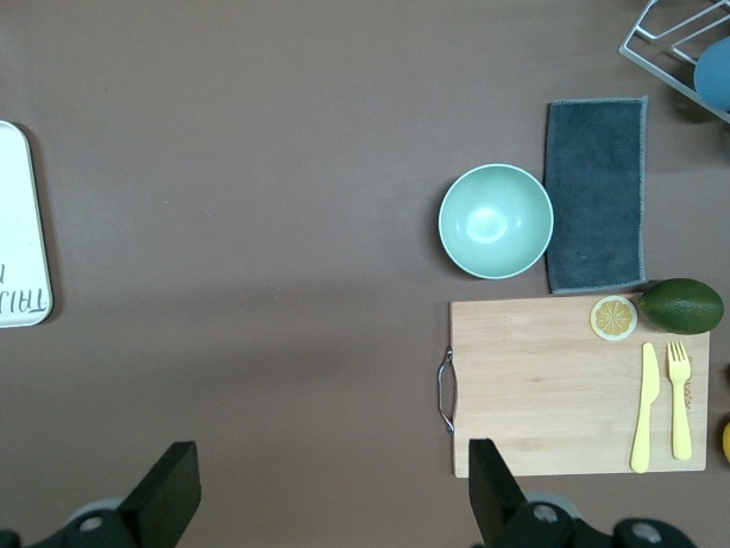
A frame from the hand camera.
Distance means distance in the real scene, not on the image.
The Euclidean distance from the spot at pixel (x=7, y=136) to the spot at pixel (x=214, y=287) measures 33 cm.
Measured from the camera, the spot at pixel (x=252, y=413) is 62 cm away.
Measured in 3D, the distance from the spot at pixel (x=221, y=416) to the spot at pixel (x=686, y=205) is 66 cm.
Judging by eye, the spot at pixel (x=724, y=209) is 58 cm from the camera.
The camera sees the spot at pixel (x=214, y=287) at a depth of 60 cm.
